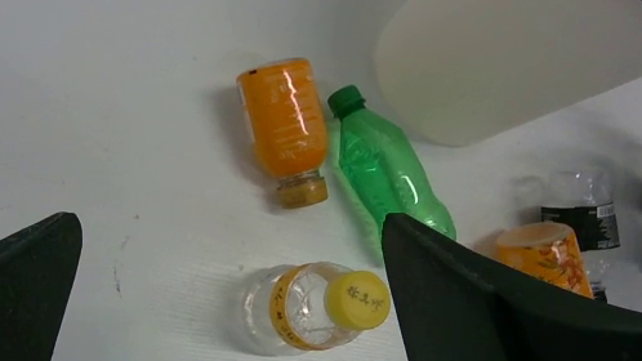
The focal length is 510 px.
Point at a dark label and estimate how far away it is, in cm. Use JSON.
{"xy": [594, 224], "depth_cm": 45.0}
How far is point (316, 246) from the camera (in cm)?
42.8
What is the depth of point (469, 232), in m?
0.477
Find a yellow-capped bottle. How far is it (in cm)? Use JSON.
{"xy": [316, 306], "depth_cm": 28.5}
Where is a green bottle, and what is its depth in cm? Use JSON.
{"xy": [382, 168], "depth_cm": 42.5}
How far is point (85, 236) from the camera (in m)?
0.377
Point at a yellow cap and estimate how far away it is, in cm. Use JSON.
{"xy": [359, 303], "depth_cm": 26.8}
